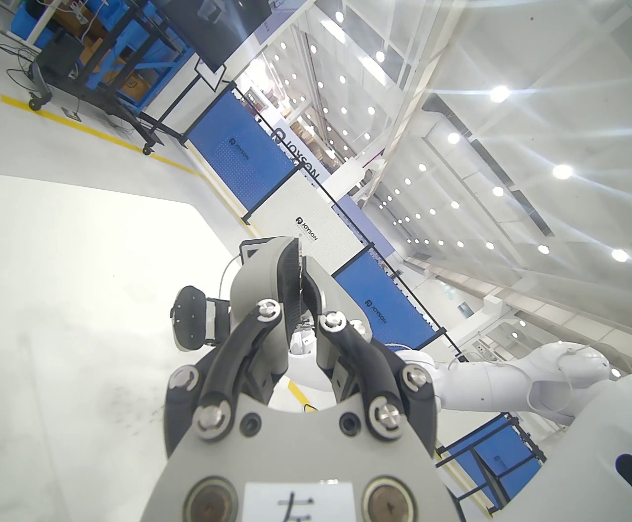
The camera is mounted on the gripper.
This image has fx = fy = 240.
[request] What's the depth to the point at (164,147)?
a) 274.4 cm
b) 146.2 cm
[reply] a
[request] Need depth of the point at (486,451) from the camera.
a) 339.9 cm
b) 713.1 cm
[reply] a
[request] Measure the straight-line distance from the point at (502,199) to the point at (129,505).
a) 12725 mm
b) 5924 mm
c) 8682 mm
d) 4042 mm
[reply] b
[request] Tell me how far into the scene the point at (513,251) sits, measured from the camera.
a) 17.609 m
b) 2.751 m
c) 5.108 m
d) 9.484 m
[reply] c
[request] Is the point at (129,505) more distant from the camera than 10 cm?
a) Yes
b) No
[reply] a
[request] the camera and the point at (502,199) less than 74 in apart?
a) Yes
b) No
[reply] b
